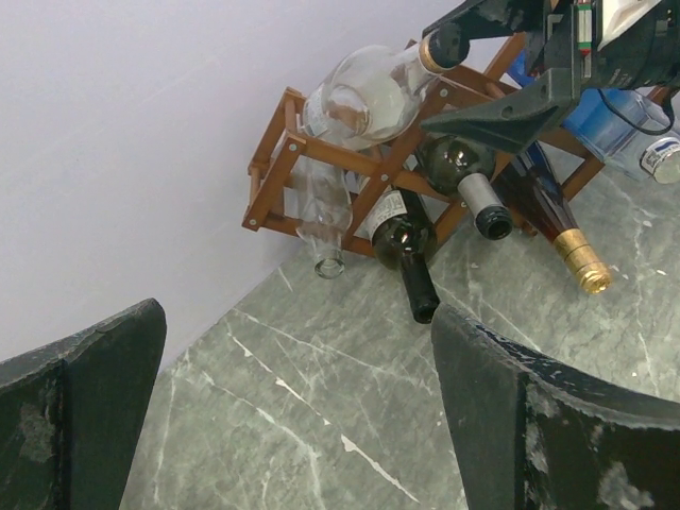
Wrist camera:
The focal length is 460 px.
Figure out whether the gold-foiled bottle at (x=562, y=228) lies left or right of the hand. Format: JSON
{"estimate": "right"}
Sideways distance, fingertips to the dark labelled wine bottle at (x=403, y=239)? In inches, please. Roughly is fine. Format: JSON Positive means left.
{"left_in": -4}
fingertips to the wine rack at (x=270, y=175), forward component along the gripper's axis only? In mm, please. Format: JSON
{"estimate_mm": 291}
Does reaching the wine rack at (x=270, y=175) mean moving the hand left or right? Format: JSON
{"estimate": "left"}
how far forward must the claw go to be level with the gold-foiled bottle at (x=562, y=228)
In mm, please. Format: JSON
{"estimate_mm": 234}
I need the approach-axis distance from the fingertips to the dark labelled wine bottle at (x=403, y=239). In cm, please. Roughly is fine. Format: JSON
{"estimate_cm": 25}
